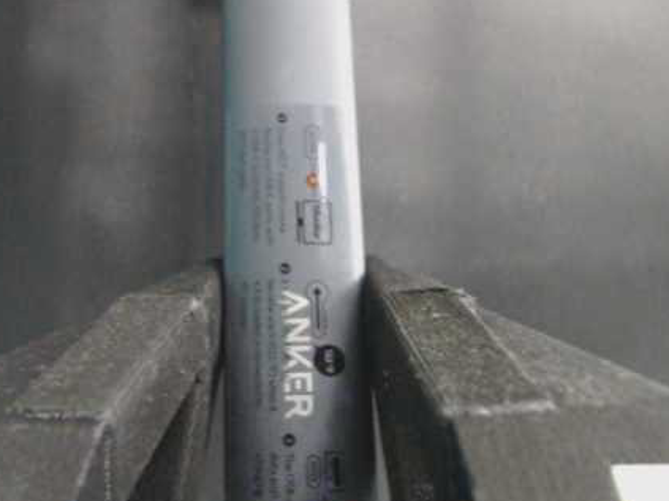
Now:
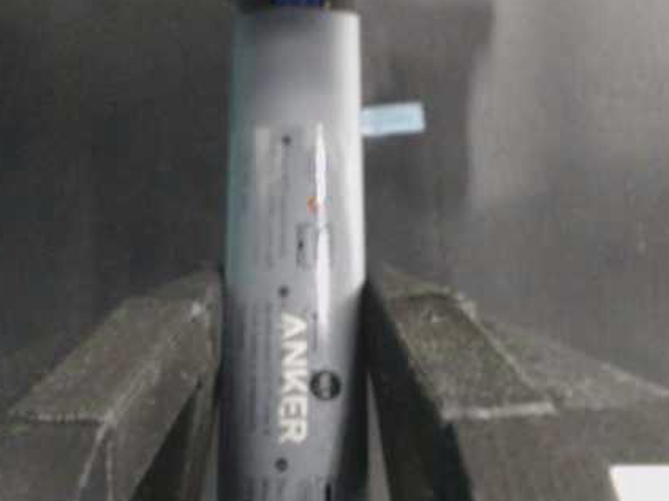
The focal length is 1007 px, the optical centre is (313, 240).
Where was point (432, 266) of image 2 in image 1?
hidden
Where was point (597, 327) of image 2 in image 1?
[446, 206]
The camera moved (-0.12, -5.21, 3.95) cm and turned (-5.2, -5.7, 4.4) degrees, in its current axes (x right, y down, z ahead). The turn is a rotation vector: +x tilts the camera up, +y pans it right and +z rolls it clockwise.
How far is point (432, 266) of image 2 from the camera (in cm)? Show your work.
Same point in image 1: hidden, so can't triangulate
Depth by eye ≈ 20.4 cm
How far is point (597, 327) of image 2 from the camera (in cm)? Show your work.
Same point in image 1: (446, 206)
Lens distortion: small
With the camera's turn undone = (446, 206) rotated by (5.2, 5.7, -4.4) degrees = (544, 98)
Parallax in y = 98 - 327 = -229 px
Pixels from centre = 98 - 240 = -142 px
Depth = (focal length * move down - pixels from centre * move ahead) / parallax = (1007 * (-5.21) - (-142) * 3.95) / (-229) = (-5246.47 - (-560.9)) / (-229) = -4685.57 / (-229) = 20.5 cm
